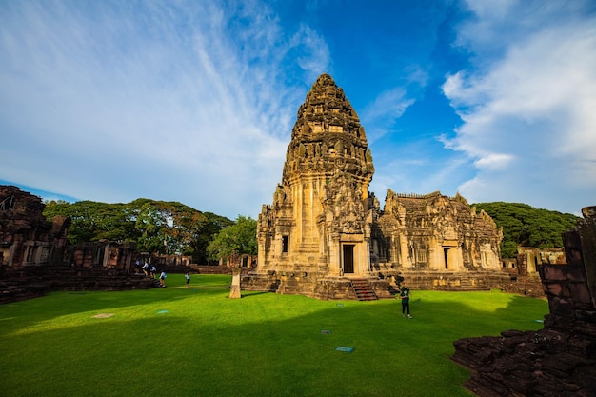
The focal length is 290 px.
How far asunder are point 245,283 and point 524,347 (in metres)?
18.5

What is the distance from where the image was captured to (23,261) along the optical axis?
70.8 feet

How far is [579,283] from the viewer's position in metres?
5.89

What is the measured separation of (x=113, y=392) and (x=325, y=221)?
1607cm

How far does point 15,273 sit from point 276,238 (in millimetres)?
17807

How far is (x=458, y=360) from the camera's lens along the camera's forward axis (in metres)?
6.76

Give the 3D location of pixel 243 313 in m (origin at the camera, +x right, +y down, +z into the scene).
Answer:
(-2.34, 4.93, 12.54)

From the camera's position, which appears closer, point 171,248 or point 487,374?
point 487,374

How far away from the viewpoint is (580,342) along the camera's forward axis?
5.25m

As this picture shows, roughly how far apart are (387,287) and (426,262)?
863 centimetres

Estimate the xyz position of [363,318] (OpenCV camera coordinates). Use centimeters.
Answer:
(256, 472, 1153)

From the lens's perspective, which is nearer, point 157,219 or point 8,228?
point 8,228

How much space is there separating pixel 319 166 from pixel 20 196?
85.7 feet

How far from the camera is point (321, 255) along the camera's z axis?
20.5 metres

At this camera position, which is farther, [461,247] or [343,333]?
[461,247]

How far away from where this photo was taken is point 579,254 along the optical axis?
5.98 metres

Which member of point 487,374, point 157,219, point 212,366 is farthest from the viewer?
point 157,219

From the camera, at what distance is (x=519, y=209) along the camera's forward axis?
51062 millimetres

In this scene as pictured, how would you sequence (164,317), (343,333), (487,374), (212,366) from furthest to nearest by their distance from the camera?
(164,317) → (343,333) → (212,366) → (487,374)

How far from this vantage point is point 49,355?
22.8ft

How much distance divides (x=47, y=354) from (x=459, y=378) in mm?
9337

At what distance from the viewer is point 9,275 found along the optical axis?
19312mm

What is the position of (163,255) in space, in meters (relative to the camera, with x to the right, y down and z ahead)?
(-22.05, 9.35, 48.00)
